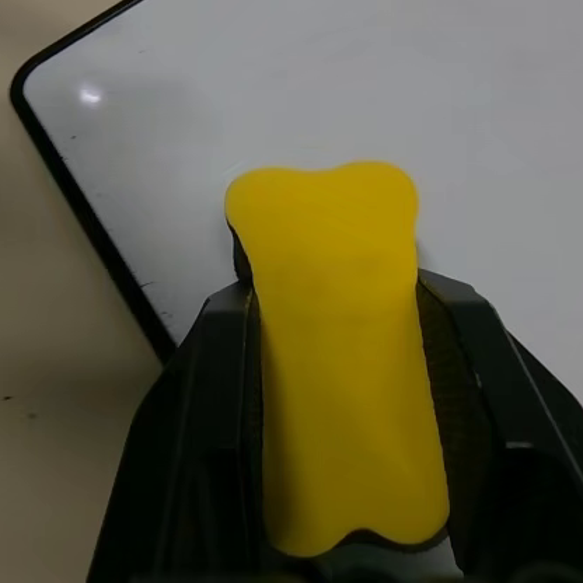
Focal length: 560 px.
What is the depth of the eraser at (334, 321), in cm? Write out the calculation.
Real span ≈ 6.0 cm
Edge pixels: (318, 169), (356, 530)
Span in the image = √((356 − 318)² + (530 − 169)²) = 363 px
Distance from the camera = focal length × real span ÷ span in the image = 560 × 6.0 ÷ 363 = 9.3 cm
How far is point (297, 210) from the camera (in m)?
0.100
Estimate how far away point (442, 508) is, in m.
0.079
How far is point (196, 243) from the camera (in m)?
0.114
